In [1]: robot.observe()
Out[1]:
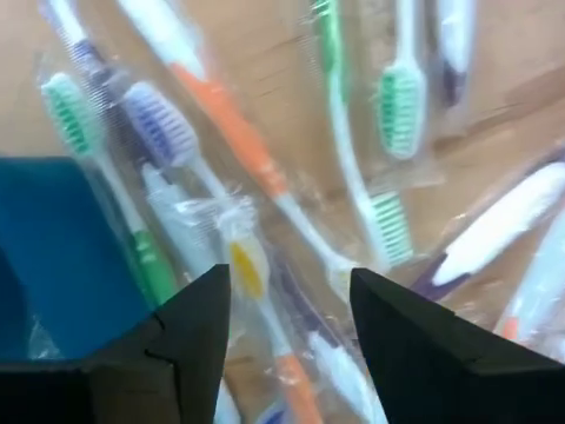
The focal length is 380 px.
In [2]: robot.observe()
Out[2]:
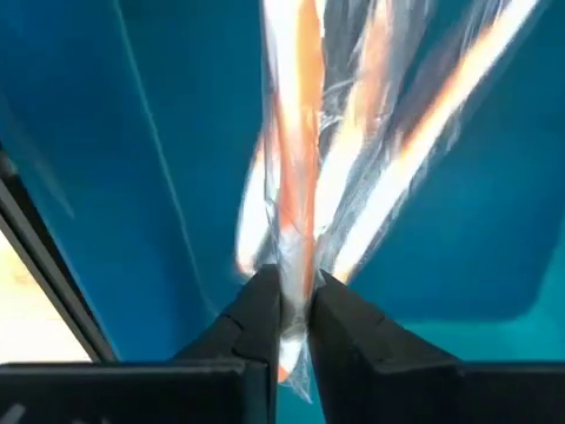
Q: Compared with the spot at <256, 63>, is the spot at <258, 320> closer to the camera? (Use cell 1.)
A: no
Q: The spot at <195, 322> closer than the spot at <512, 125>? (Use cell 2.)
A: no
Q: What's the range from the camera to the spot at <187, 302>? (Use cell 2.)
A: roughly 0.192 m
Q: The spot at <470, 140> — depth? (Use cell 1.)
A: roughly 0.141 m
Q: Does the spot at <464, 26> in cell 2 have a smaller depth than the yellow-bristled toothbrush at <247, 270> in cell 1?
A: yes
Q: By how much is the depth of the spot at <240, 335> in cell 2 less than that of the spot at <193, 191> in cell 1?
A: 0.078 m
